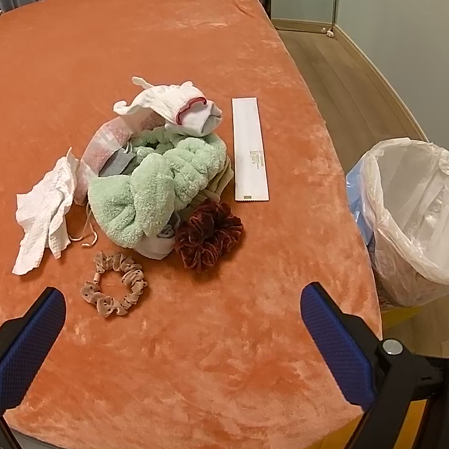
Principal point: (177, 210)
Camera-frame coordinates of the white tissue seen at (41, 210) (x right, y down, z forward), in millimetres?
(-183, 13, 362)
